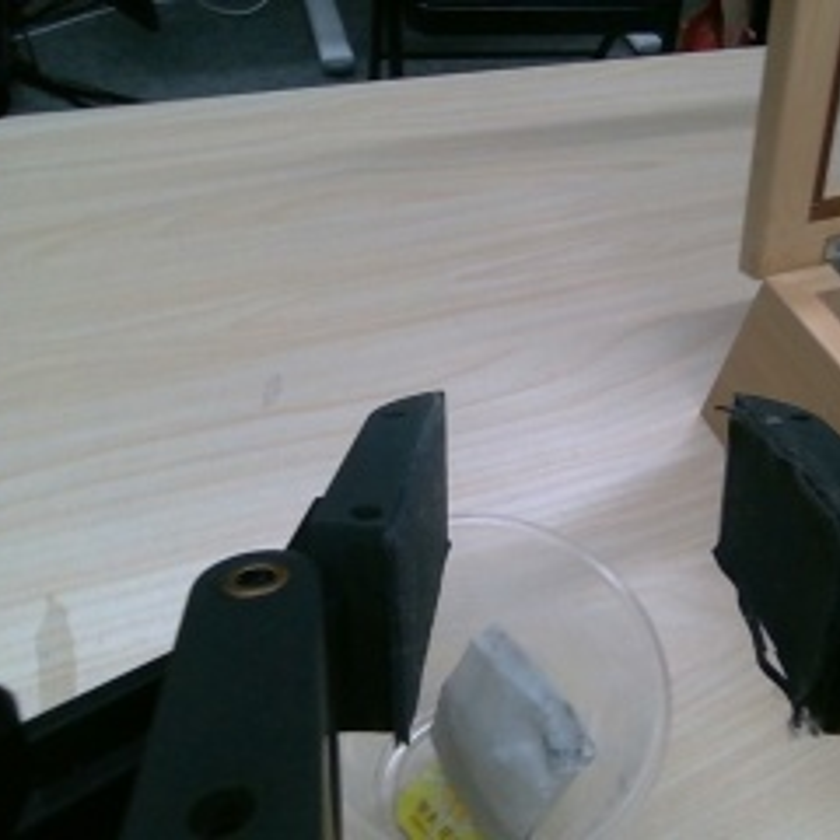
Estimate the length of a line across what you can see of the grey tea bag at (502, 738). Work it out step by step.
Actual size ≈ 3.8 cm
Endpoints: (445, 682), (559, 795)
Apparent size = √((559 - 445)² + (795 - 682)²) = 161 px
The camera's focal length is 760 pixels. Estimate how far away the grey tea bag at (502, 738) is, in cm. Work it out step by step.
Distance from the camera = focal length · actual size / apparent size = 760 · 3.8 / 161 = 17.9 cm
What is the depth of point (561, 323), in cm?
34.0
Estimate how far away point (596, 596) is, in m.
0.173
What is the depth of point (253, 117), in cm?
41.6
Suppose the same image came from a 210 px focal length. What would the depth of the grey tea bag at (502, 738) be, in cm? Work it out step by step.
Distance from the camera = focal length · actual size / apparent size = 210 · 3.8 / 161 = 5.0 cm
